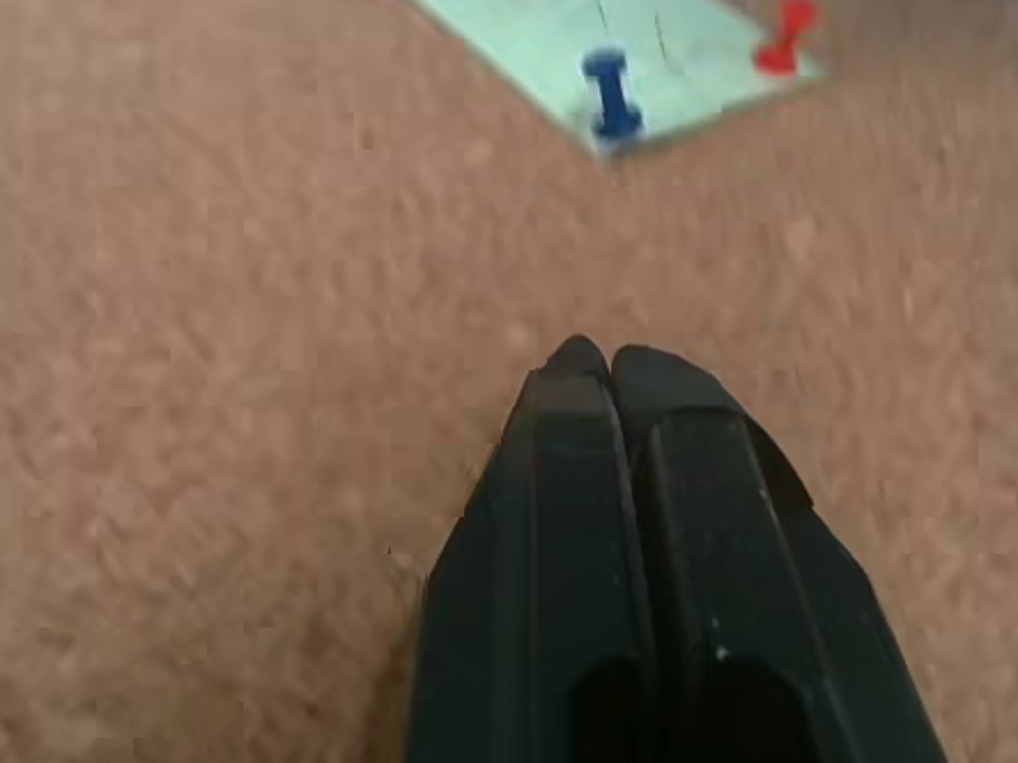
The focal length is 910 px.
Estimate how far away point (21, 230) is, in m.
0.119
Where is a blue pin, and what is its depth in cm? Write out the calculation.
Location: (610, 93)
Edge pixels: (601, 46), (622, 141)
Apparent size = sqrt((622 - 601)^2 + (141 - 46)^2) = 97 px
True size: about 1.5 cm
Depth = focal length * true size / apparent size = 910 * 1.5 / 97 = 14.1 cm
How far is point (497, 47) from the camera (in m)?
0.156
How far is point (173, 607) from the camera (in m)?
0.087
